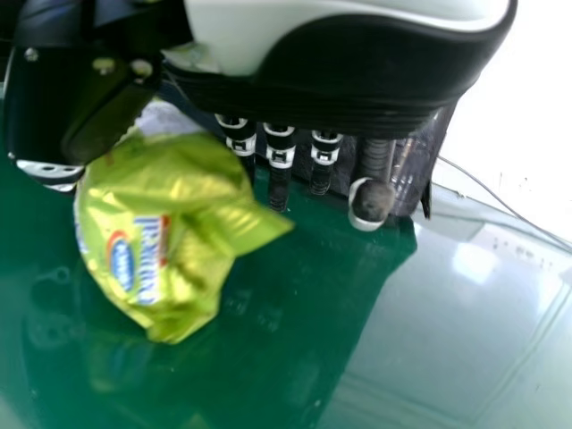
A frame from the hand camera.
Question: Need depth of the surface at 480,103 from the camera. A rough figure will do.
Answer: 56 cm

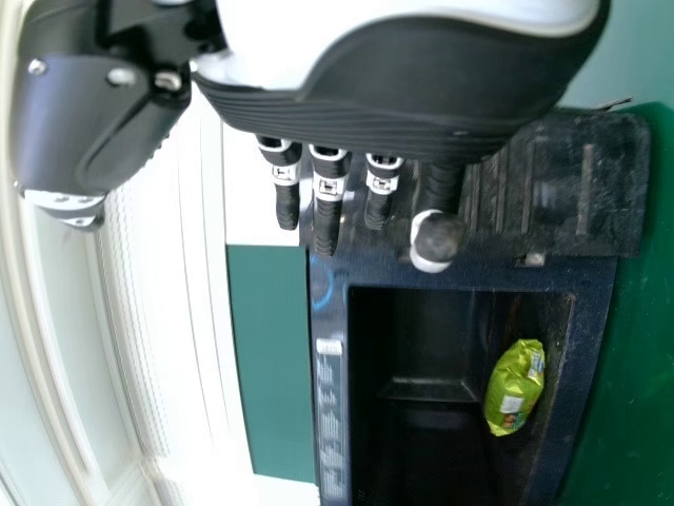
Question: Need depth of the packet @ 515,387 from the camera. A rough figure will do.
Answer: 33 cm

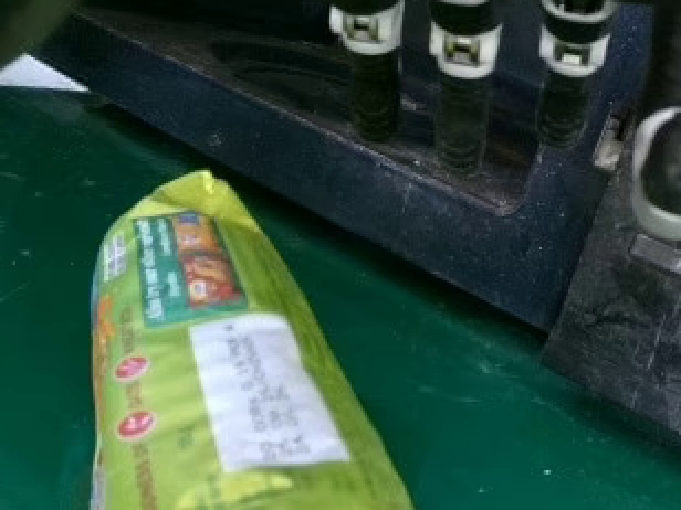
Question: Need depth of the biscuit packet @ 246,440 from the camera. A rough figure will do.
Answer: 11 cm

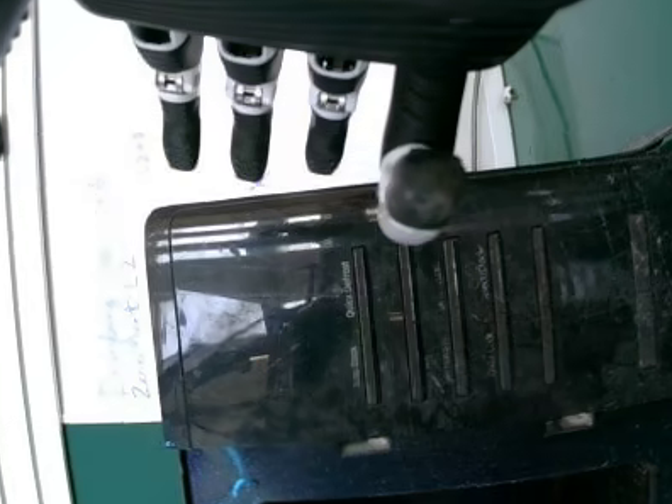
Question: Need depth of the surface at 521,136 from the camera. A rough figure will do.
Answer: 63 cm

